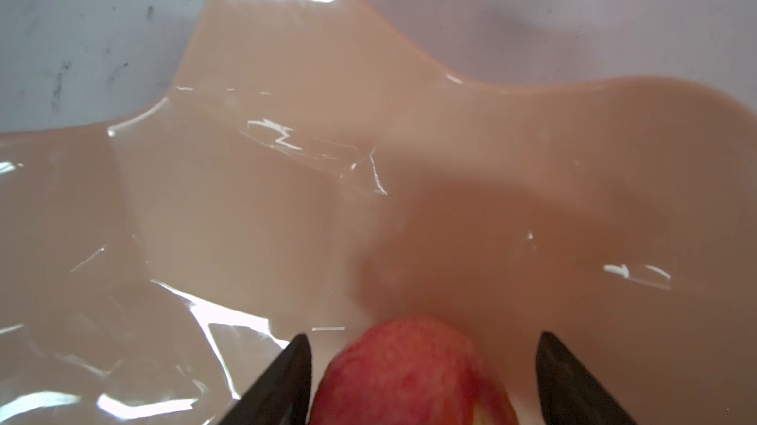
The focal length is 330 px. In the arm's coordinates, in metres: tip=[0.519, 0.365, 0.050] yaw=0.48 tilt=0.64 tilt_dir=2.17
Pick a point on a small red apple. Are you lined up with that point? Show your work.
Small red apple: pixel (408, 391)
Going straight down, the gripper lands at: (416, 351)
Gap right in the image ≈ 0.000 m
Gap up in the image ≈ 0.000 m
Image right, in the arm's axes = (cos(yaw), sin(yaw)) = (cos(0.48), sin(0.48)) = (0.887, 0.462)
Image up, in the arm's axes = (-sin(yaw), cos(yaw)) = (-0.462, 0.887)
Move = gap right × image right + gap up × image up = 0.000 × (0.887, 0.462) + 0.000 × (-0.462, 0.887) = (0.000, 0.000) m
Goal = tip + move = (0.519, 0.365) + (0.000, 0.000) = (0.519, 0.365) m
Length of the move = √(0.000² + 0.000²) = 0.000 m
Lined up (within 0.02 m)? 0.000 < 0.02, so yes
